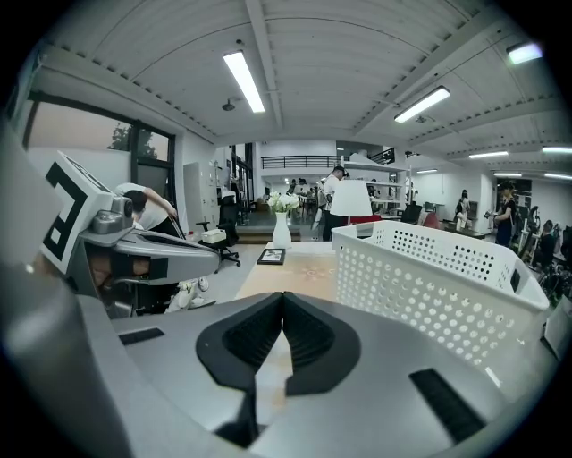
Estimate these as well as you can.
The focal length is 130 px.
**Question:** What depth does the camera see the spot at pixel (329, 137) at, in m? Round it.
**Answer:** 3.02 m

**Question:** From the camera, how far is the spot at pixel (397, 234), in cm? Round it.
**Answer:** 33 cm

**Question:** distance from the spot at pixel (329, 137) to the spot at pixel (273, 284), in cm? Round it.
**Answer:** 378 cm

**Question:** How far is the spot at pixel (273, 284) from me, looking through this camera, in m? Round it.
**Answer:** 0.43 m

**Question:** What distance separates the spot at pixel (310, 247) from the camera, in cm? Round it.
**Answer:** 75 cm

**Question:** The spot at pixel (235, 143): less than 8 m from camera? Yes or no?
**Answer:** yes

